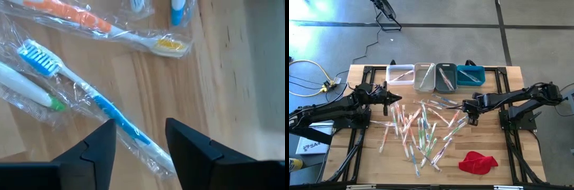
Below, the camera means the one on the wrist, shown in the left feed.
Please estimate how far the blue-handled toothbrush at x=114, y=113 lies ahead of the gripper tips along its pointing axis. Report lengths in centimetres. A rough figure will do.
Approximately 3cm
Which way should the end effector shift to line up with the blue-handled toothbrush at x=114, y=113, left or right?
Left
